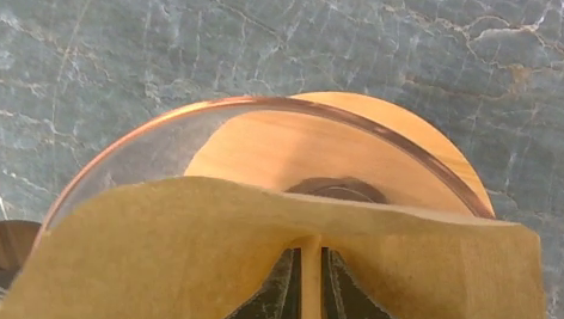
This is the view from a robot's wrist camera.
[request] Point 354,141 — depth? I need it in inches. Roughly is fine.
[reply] 7
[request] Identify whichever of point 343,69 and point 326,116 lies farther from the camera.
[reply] point 343,69
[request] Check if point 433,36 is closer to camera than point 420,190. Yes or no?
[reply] no
